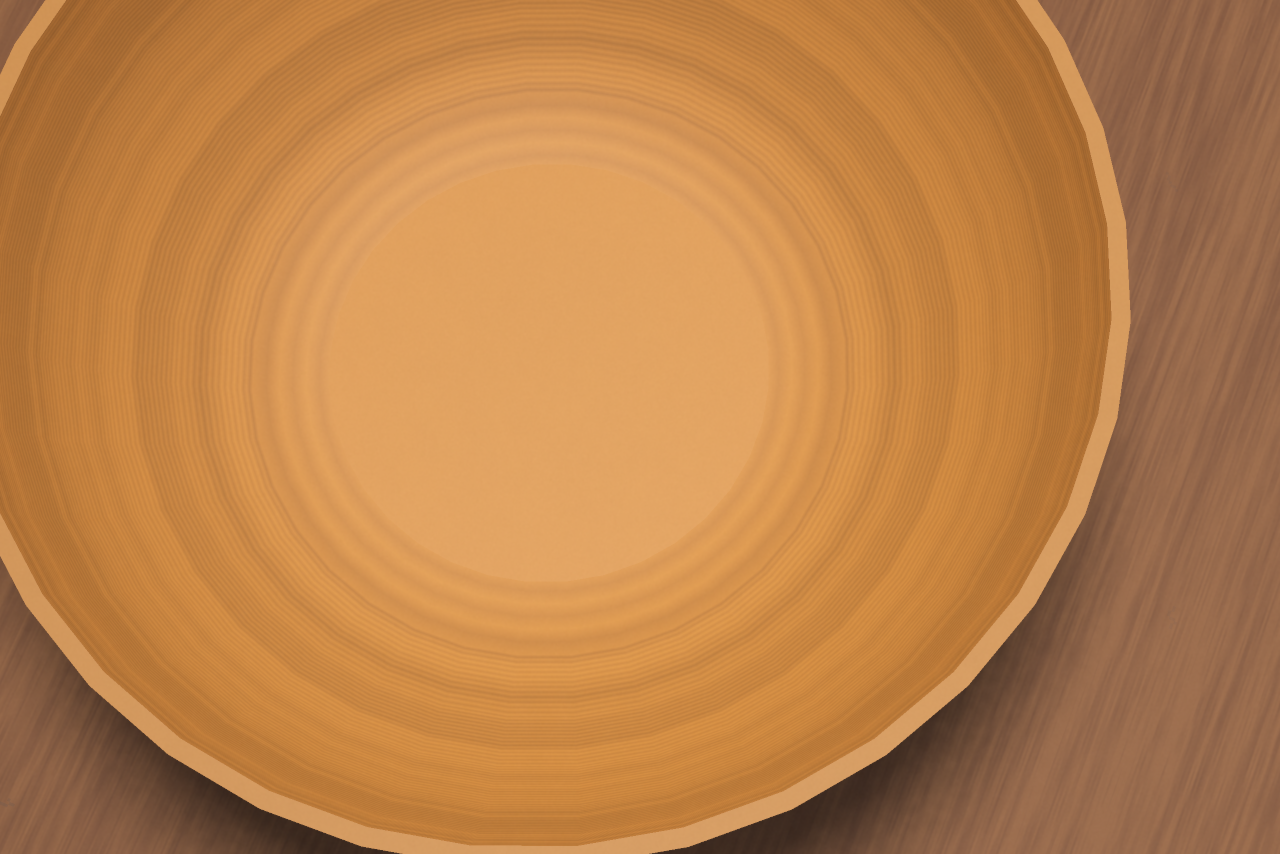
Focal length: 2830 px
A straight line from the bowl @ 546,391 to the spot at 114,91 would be 90mm long.
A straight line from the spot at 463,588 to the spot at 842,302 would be 83mm long.
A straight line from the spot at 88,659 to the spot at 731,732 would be 103mm long.
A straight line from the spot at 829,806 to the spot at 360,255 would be 127mm long.
